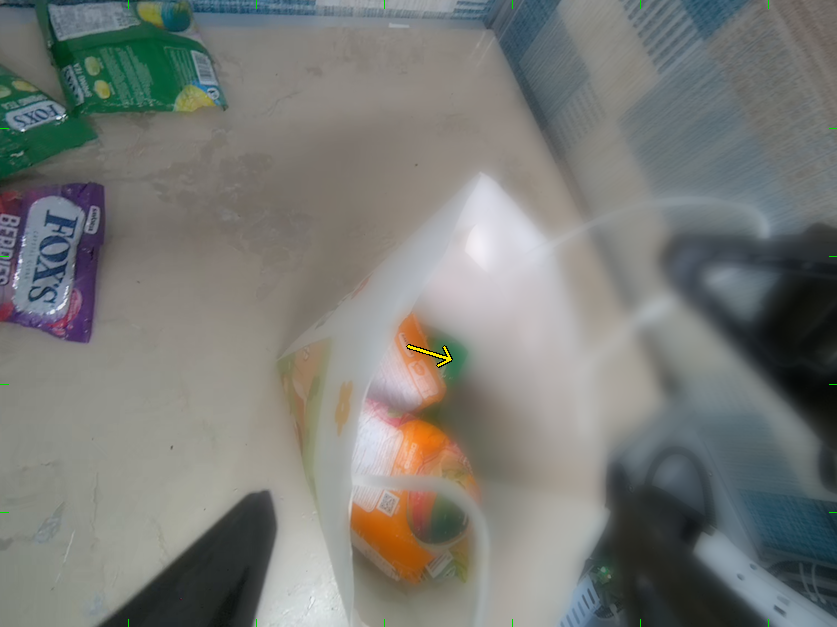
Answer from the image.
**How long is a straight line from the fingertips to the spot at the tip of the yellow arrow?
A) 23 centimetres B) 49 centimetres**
A

